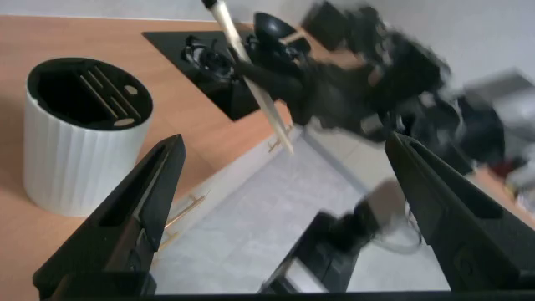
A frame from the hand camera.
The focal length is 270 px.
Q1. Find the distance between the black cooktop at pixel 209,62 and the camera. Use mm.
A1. Looks like 943 mm.

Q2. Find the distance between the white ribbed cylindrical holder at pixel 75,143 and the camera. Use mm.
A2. Looks like 304 mm.

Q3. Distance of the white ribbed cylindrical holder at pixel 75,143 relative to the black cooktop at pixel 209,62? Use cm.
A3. roughly 70.9 cm

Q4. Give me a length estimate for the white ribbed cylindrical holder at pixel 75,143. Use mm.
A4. That's around 232 mm.

